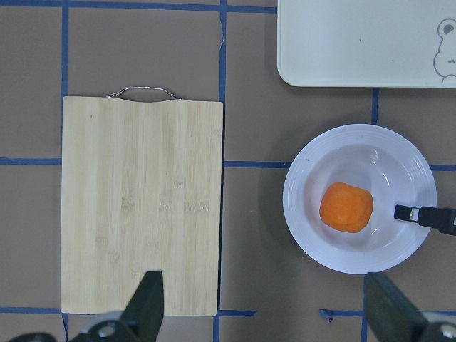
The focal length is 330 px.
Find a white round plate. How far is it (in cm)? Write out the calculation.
Pixel: (368, 157)
Edges: (340, 270), (378, 126)
Apparent size = sqrt((378 - 340)^2 + (270 - 126)^2) = 149 px
Physical size ≈ 22.4 cm
Depth = focal length * physical size / apparent size = 330 * 22.4 / 149 = 49.6 cm
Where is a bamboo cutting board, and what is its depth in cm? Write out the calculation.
Pixel: (141, 163)
Edges: (61, 204), (219, 208)
Apparent size = sqrt((219 - 61)^2 + (208 - 204)^2) = 158 px
Physical size ≈ 24.2 cm
Depth = focal length * physical size / apparent size = 330 * 24.2 / 158 = 50.5 cm
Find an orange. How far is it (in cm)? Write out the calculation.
Pixel: (347, 204)
Edges: (322, 200), (370, 215)
Apparent size = sqrt((370 - 322)^2 + (215 - 200)^2) = 50 px
Physical size ≈ 7.1 cm
Depth = focal length * physical size / apparent size = 330 * 7.1 / 50 = 46.9 cm
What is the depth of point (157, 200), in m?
0.509
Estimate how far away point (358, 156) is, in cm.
50.6
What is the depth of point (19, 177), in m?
0.514
